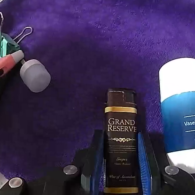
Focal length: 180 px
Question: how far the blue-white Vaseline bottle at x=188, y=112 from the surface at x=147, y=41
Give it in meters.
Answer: About 0.092 m.

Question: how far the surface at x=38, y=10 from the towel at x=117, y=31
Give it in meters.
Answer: About 0.122 m.

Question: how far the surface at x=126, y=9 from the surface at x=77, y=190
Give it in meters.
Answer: About 0.179 m.

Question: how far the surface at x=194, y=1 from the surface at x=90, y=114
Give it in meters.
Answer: About 0.144 m.

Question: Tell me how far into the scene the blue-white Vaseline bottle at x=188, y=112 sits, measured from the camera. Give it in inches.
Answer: About 3.7 in.

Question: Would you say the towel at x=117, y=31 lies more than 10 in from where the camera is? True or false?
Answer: False.

